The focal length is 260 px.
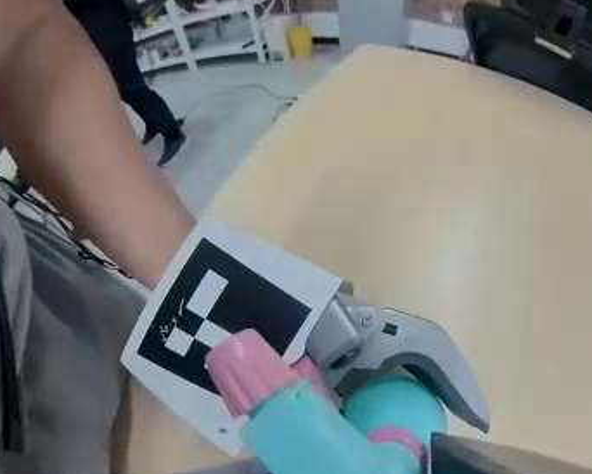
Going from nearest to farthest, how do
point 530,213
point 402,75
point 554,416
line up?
point 554,416
point 530,213
point 402,75

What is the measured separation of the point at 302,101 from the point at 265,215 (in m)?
0.298

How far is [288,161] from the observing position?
1.516 ft

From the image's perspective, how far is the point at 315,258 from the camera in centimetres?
34.7

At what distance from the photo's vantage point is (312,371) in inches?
4.51

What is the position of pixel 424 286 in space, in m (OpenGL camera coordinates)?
(0.154, -0.056, -0.288)

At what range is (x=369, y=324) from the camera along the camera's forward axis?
0.447 ft

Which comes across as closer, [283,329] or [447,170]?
[283,329]

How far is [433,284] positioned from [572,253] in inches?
9.50

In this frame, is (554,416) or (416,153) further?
(416,153)

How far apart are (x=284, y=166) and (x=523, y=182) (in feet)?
1.311

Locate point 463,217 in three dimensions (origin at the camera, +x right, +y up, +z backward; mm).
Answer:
(230, 40, -326)

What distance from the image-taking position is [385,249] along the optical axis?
0.329 m

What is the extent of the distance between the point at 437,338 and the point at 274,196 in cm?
33.6

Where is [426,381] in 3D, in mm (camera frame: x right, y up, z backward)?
(82, -95, -139)

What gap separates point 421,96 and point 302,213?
374 millimetres

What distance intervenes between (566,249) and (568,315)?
0.111 meters

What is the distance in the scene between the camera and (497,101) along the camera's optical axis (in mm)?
463

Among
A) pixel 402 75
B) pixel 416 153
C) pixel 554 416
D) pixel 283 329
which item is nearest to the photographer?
pixel 283 329

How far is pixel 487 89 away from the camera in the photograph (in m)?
0.493

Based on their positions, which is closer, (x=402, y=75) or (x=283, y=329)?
(x=283, y=329)

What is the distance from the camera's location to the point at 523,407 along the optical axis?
175 mm

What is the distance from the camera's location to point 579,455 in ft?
0.363
